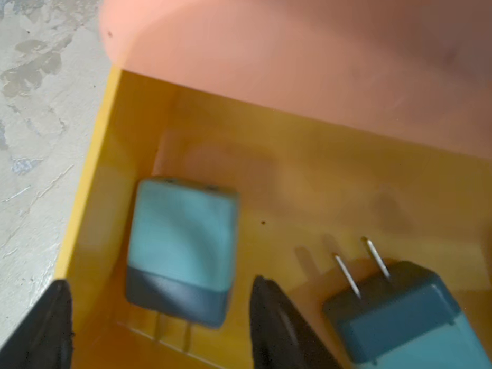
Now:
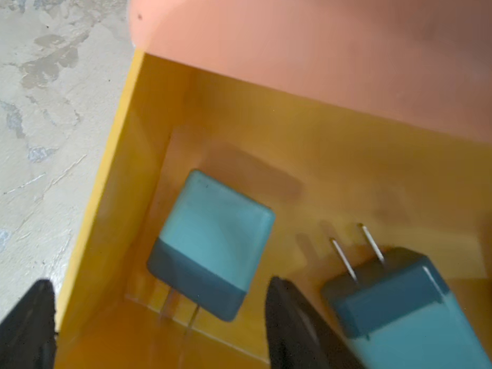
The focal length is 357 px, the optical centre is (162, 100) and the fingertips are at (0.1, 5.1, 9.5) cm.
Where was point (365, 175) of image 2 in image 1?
[362, 183]
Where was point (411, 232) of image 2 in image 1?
[412, 242]
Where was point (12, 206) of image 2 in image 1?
out of view
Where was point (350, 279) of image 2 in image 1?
[354, 297]
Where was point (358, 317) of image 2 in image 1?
[364, 340]
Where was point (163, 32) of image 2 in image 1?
[137, 49]
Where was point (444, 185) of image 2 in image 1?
[445, 192]
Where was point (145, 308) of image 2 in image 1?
[137, 335]
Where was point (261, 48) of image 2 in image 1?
[248, 67]
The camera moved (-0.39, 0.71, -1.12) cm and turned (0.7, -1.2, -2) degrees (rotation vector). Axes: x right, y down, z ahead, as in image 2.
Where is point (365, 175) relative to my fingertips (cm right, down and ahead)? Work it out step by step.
In image 1: (362, 183)
Lens distortion: small
Without the rotation = (362, 183) rotated by (-0.7, 1.2, 2) degrees = (369, 196)
Parallax in y = 196 - 175 = 21 px
Pixels from centre = 196 - 100 = 96 px
Depth = (focal length * move down - pixels from centre * move ahead) / parallax = (357 * 0.71 - 96 * (-1.12)) / 21 = (253.47 - (-107.52)) / 21 = 360.99 / 21 = 17.2 cm
Right of the camera ≈ 9.8 cm
Down from the camera ≈ 3.4 cm
From the fingertips = (right, down, depth) - fingertips = (9.8, 3.4, 17.2) - (0.1, 5.1, 9.5) = (9.7, -1.7, 7.7) cm
Is that point where the fingertips would close? no
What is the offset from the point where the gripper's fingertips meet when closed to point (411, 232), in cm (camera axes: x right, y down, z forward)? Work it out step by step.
In image 1: (412, 242)
Lens distortion: small
Without the rotation = (412, 242) rotated by (-0.7, 1.2, 2) degrees = (419, 258)
Parallax in y = 258 - 232 = 26 px
Pixels from centre = 258 - 100 = 158 px
Depth = (focal length * move down - pixels from centre * move ahead) / parallax = (357 * 0.71 - 158 * (-1.12)) / 26 = (253.47 - (-176.96)) / 26 = 430.43 / 26 = 16.6 cm
Right of the camera ≈ 11.7 cm
Down from the camera ≈ 5.7 cm
From the fingertips = (right, down, depth) - fingertips = (11.7, 5.7, 16.6) - (0.1, 5.1, 9.5) = (11.6, 0.6, 7.1) cm
Is that point where the fingertips would close? no
